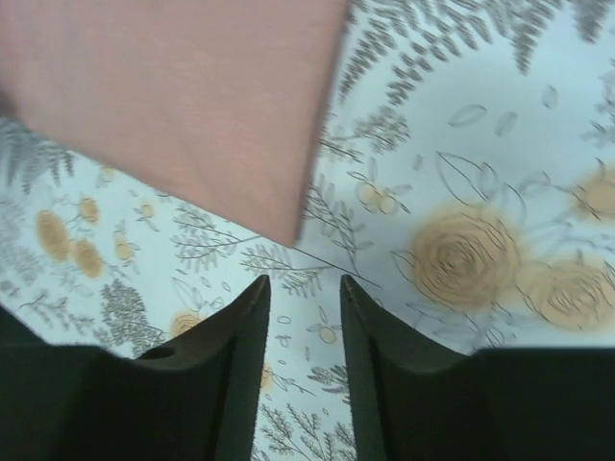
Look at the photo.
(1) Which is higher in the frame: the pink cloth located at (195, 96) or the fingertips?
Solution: In the frame, the pink cloth located at (195, 96) appears higher than the fingertips.
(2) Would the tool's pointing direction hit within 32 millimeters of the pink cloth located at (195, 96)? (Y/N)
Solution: N
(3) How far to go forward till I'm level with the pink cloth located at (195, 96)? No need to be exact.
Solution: Along the gripper's pointing direction, the pink cloth located at (195, 96) lies ahead of the fingertips by 9 centimeters.
